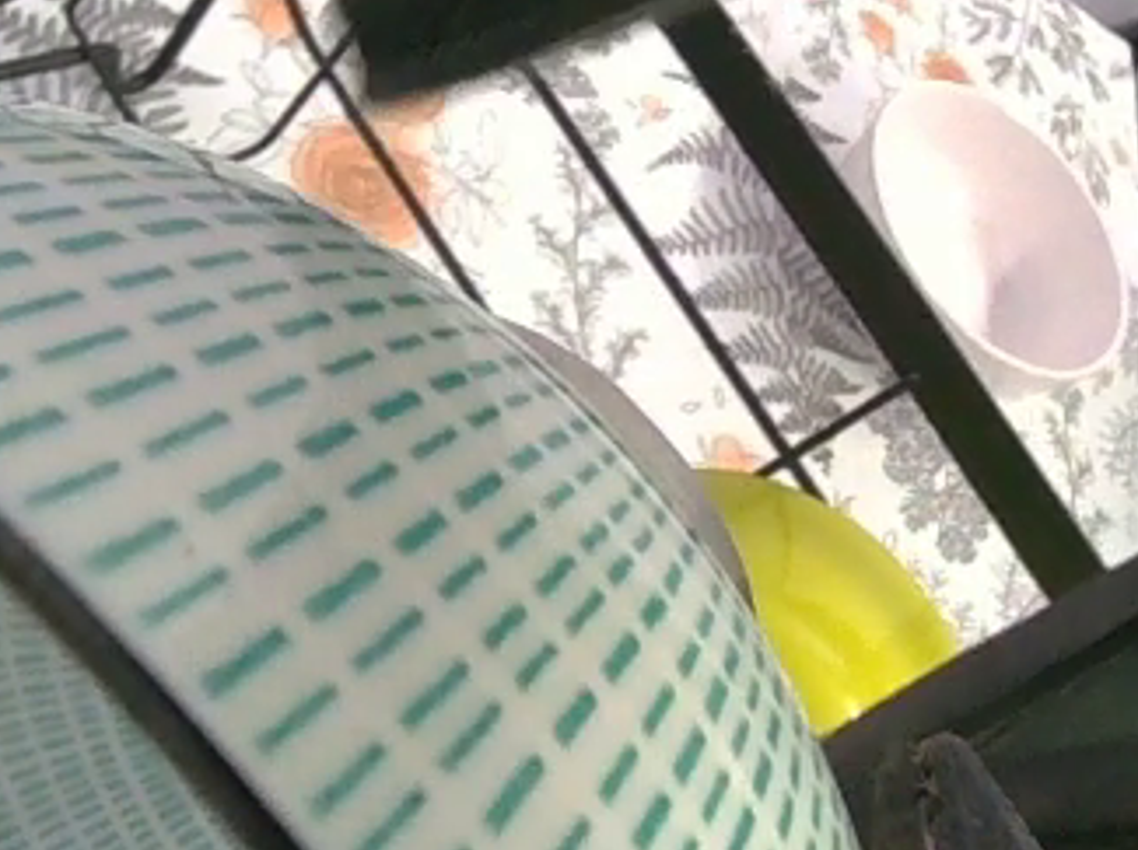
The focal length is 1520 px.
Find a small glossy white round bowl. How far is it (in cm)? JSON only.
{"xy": [975, 197], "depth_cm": 54.4}
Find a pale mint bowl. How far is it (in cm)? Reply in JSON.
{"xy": [26, 680], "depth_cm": 12.3}
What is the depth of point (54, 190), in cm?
6.6
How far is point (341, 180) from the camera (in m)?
0.41
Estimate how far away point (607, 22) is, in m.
0.09
